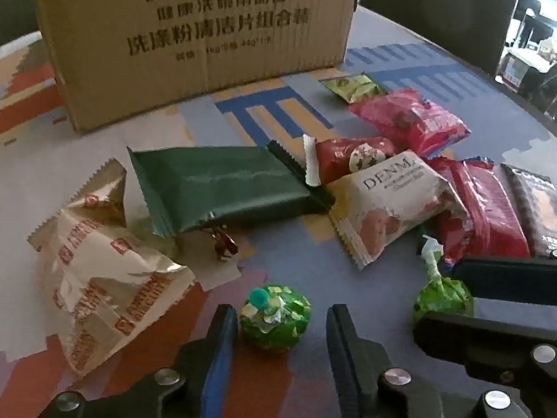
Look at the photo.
**Question:** Is the claim 'the dark green packet at column 194, row 187 is not on the right side of the photo' correct?
**Answer:** Yes

**Question:** Does a rightward nudge carry the cardboard box at column 161, row 0 away from the centre or toward the centre of the image?
**Answer:** Toward the centre

**Question:** Moving the cardboard box at column 161, row 0 which way, right or left, would make it less off-centre in the picture?
**Answer:** Right

